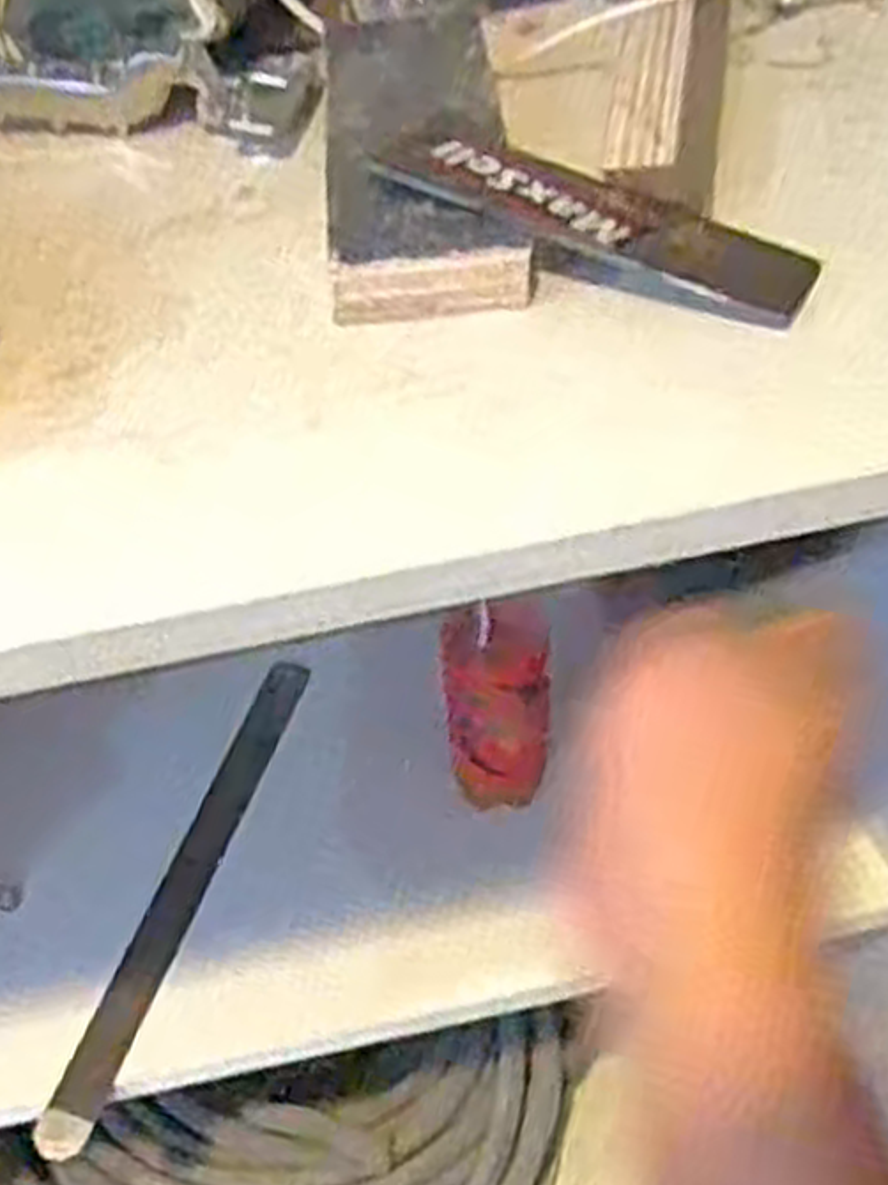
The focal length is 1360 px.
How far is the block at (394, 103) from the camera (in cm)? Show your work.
Edge pixels: (429, 15), (429, 319)
Actual span ≈ 9.9 cm
Span in pixels = 319 − 15 = 304 px
Distance from the camera = focal length × actual span / span in pixels = 1360 × 9.9 / 304 = 44.3 cm
